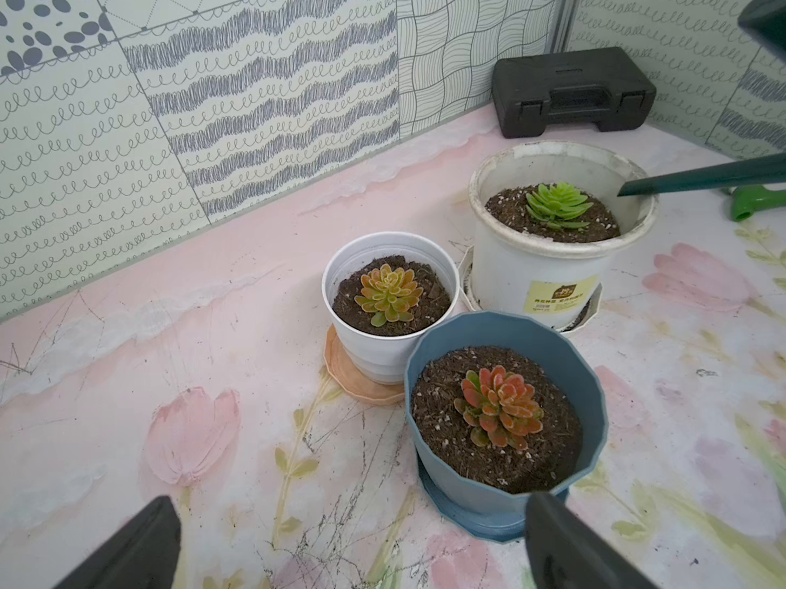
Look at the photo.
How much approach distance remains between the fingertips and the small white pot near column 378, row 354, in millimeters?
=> 215mm
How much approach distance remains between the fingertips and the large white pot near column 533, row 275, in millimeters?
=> 264mm
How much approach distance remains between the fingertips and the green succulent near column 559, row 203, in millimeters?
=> 311mm
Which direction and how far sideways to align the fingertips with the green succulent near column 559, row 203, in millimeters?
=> 209mm to the right
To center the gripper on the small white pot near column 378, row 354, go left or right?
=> right
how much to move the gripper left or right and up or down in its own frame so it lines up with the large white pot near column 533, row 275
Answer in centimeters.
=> 17.5cm to the right, then 4.3cm down
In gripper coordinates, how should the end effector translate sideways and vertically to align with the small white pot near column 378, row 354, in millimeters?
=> 24mm to the right, then 95mm down
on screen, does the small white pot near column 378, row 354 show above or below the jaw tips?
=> above
